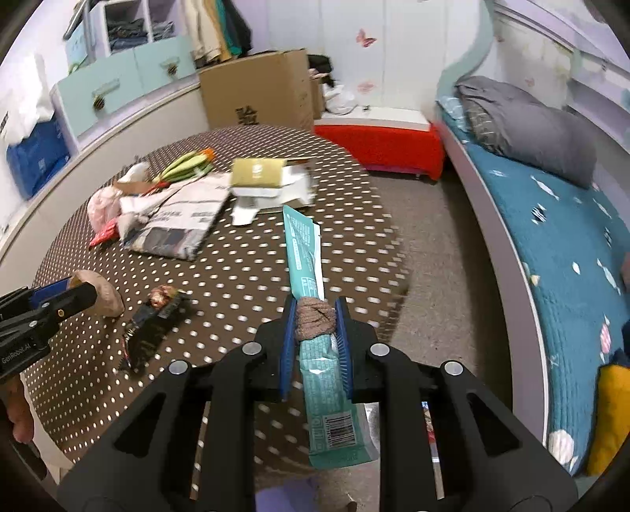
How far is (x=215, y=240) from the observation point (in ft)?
0.67

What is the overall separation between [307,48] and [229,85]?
2.423 feet

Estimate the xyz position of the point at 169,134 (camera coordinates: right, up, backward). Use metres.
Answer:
(-0.608, 0.446, -0.794)

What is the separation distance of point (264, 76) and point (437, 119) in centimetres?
114.6

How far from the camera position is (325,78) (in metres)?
1.22

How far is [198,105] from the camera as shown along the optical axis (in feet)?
2.99

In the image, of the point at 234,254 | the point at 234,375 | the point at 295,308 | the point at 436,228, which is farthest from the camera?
the point at 436,228

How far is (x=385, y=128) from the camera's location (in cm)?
124.7

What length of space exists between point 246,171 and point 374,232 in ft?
0.40

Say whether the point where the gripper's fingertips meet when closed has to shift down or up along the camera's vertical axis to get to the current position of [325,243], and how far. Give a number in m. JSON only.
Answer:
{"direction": "up", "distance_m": 0.036}

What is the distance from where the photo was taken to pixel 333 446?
0.07 metres

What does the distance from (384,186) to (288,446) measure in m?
1.46

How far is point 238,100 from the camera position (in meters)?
0.91

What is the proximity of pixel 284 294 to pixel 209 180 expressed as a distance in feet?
0.54

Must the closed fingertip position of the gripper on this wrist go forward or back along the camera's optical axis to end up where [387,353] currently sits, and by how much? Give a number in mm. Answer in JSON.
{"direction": "back", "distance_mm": 53}

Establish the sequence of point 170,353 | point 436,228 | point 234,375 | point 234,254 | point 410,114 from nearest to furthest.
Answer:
1. point 234,375
2. point 170,353
3. point 234,254
4. point 436,228
5. point 410,114

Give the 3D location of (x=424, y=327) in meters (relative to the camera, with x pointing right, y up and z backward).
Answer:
(0.400, -0.318, -0.810)

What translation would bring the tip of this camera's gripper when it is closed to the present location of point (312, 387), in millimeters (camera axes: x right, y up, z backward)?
(-3, -26, 38)

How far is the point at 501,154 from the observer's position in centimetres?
83.5

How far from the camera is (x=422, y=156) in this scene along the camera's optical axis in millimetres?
1291

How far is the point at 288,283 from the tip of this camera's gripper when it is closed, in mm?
44

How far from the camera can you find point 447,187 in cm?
139.0

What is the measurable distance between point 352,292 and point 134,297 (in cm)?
18.4

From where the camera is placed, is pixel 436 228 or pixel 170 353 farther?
pixel 436 228

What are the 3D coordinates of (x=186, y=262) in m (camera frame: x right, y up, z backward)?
(-0.113, -0.017, -0.189)

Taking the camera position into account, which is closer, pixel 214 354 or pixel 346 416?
pixel 346 416

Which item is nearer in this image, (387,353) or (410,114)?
(387,353)
